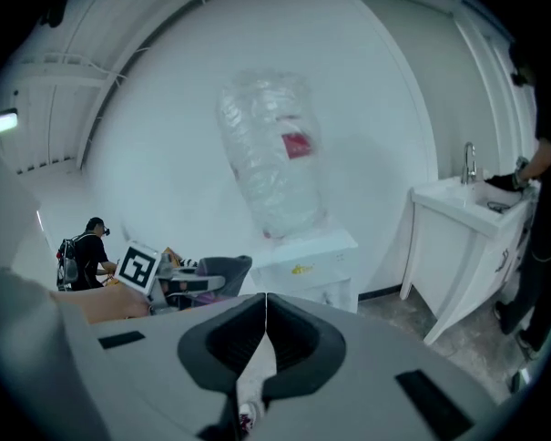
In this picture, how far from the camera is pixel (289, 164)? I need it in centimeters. 33.5 cm
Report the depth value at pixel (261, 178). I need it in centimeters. 35.6 cm
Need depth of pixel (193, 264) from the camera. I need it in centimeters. 102.8 cm
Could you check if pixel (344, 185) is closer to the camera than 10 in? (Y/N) N
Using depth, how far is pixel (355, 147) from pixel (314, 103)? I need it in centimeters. 29.1 cm
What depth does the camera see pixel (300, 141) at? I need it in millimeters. 317 mm
